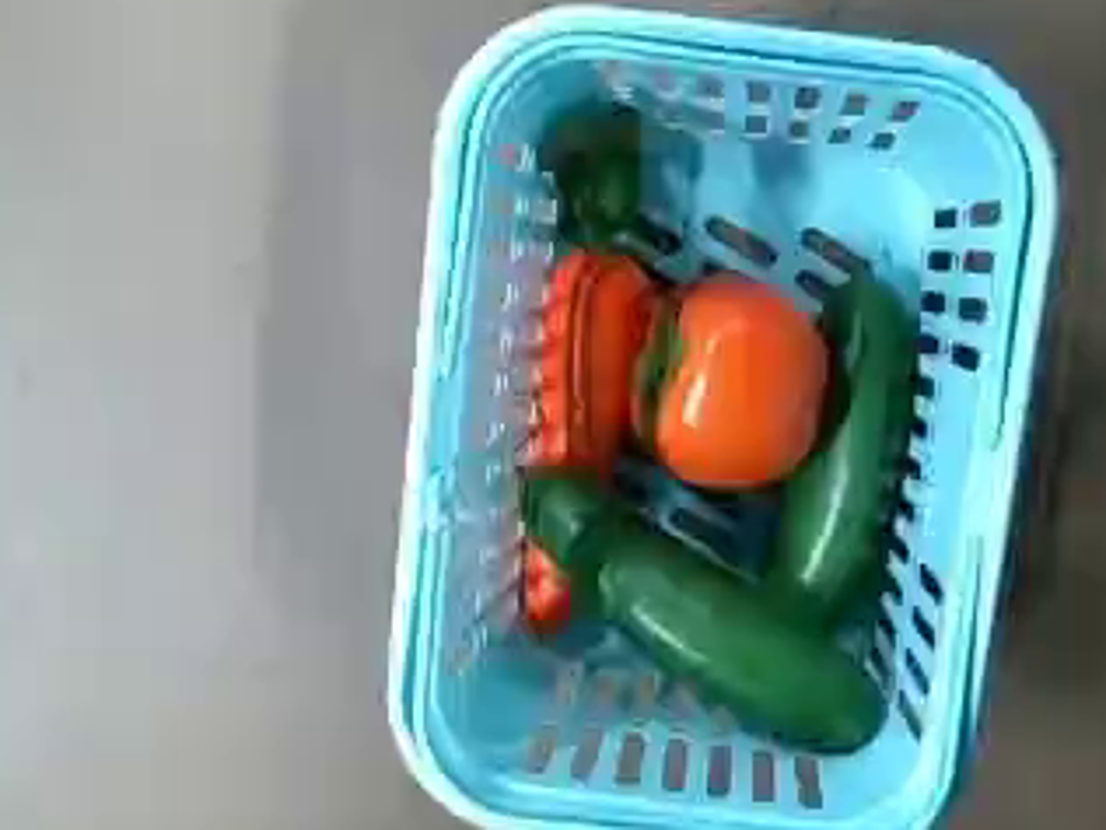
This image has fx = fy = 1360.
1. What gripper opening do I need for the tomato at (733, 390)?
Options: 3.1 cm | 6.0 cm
6.0 cm
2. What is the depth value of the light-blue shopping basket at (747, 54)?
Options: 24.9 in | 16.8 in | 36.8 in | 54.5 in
16.8 in
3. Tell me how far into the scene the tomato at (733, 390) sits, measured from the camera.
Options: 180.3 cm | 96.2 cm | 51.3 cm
51.3 cm
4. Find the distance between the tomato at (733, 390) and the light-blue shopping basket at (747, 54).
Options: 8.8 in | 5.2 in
5.2 in
